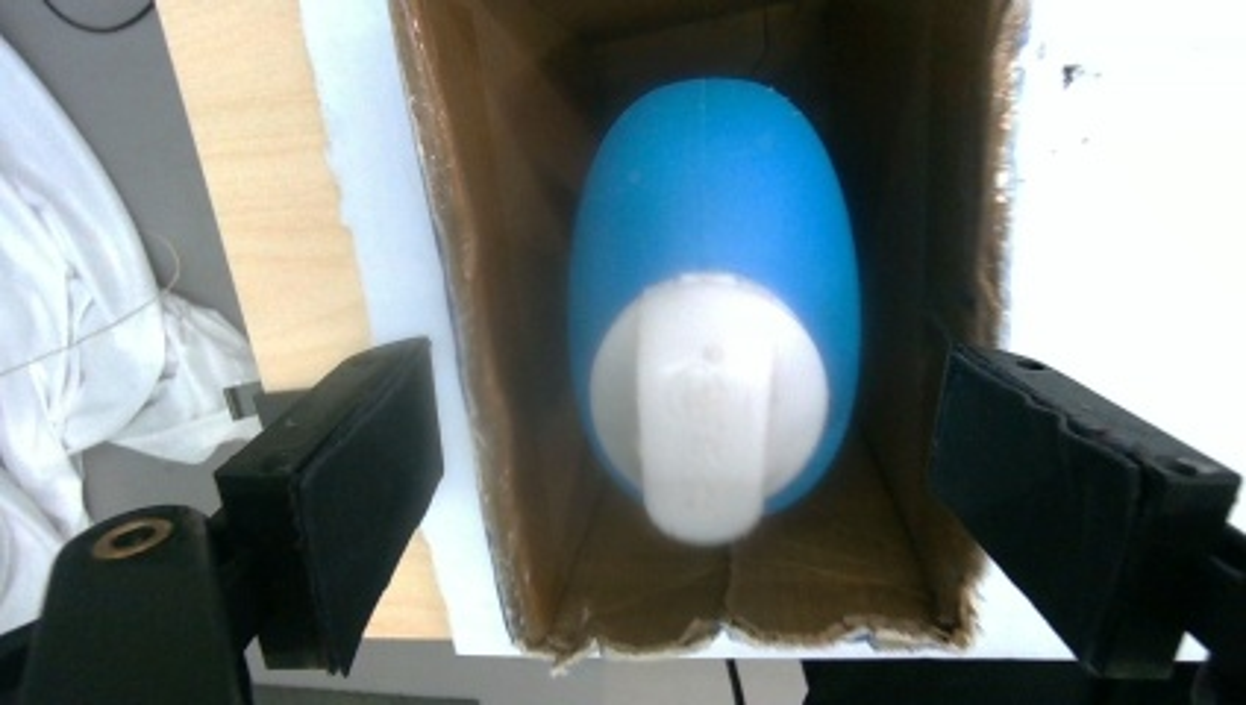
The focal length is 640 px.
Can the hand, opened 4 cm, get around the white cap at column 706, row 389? Yes.
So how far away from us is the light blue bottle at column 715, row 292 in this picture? Approx. 7.0 cm.
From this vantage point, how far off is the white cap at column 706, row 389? Approx. 6.7 cm.
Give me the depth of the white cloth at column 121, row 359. Approx. 107.1 cm.
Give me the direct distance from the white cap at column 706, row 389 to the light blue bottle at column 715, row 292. Approx. 1.1 cm.
